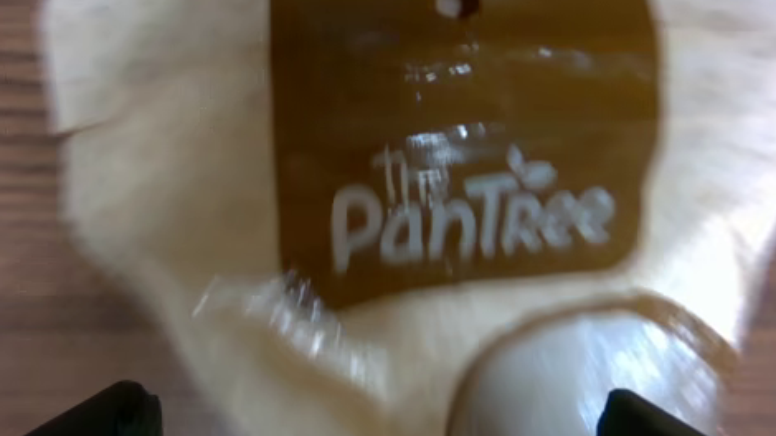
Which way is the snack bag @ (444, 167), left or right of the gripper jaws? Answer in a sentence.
Relative to my fingers, the snack bag is on my right.
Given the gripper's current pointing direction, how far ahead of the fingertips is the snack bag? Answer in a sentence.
The approach depth from the fingertips to the snack bag is about 38 millimetres.
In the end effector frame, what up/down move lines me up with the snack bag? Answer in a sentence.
The up/down move of the end effector in its own frame that lines it up with the snack bag is 32 millimetres up.
